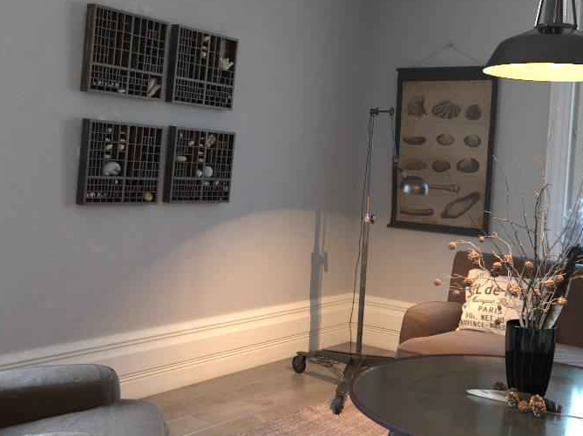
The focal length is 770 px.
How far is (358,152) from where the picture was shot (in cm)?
568

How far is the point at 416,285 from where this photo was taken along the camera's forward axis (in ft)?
17.8

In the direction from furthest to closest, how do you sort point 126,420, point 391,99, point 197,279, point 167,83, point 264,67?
point 391,99 > point 264,67 > point 197,279 > point 167,83 > point 126,420

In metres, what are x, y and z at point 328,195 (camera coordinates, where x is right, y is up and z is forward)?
(0.26, 0.16, 5.43)

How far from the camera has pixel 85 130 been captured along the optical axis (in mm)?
3729

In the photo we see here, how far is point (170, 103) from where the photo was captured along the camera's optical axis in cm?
419

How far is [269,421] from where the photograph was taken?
3.75m

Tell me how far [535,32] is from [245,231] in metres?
2.57

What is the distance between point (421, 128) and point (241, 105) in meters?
1.38

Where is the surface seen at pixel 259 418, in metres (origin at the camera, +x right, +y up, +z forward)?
(-0.16, -1.00, 3.93)

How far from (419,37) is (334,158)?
104 cm

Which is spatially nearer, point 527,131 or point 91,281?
point 91,281

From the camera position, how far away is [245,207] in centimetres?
475

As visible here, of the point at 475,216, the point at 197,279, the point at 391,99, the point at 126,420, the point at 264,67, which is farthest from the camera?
the point at 391,99

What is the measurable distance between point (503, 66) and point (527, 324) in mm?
964

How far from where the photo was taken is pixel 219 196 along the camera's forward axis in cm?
447

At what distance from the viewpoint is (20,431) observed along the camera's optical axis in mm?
2493

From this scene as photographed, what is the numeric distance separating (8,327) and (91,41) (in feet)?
4.50

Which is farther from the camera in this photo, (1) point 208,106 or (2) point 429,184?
(2) point 429,184

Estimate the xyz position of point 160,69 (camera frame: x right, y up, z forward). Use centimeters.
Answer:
(-68, 78, 405)

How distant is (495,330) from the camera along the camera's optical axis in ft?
13.6

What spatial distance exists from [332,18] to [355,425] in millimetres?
2814

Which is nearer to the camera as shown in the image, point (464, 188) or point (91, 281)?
point (91, 281)
